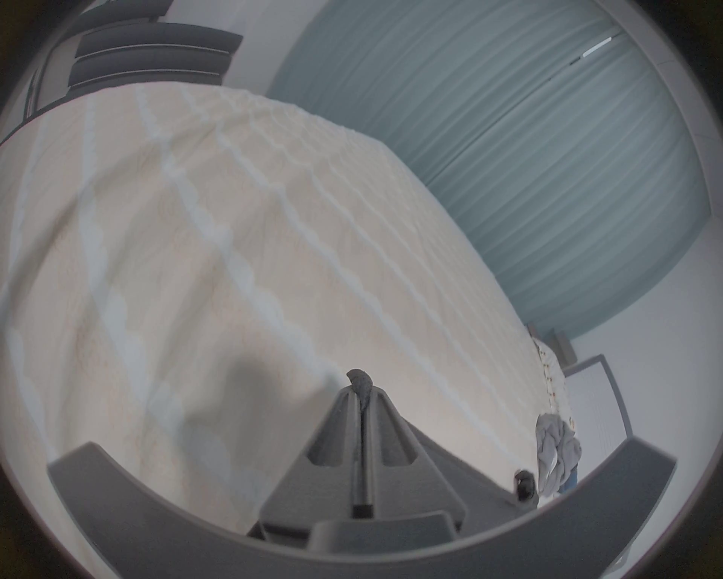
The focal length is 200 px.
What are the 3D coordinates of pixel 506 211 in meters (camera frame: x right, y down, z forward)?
(0.962, -0.520, 1.059)

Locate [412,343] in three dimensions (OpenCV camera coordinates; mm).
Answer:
(51, 53, 188)

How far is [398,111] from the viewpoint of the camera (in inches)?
41.46

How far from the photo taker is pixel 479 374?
25.5 cm

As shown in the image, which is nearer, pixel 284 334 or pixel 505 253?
pixel 284 334

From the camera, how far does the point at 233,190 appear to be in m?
0.14

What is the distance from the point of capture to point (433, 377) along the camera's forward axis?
7.18 inches

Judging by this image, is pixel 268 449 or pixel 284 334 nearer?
pixel 268 449

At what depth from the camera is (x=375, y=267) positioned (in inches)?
8.28

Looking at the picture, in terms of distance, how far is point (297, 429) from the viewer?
89 mm

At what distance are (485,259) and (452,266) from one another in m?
1.11

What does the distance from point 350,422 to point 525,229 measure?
61.17 inches

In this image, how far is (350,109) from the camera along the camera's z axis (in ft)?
3.89

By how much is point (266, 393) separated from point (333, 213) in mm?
185

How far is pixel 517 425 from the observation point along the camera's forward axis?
27.3 cm

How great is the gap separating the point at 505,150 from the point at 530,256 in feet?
2.42

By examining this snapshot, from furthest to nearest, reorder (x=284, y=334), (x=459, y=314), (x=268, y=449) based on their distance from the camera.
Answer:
(x=459, y=314) → (x=284, y=334) → (x=268, y=449)

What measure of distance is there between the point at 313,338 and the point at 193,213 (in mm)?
121

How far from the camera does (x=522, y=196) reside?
967 millimetres

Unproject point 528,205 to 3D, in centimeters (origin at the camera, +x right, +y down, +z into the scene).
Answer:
(109.4, -55.2, 97.2)

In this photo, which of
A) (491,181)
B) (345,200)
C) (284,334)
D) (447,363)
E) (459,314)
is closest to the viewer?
(284,334)

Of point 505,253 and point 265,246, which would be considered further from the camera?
point 505,253

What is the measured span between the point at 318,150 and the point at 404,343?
1.087 feet
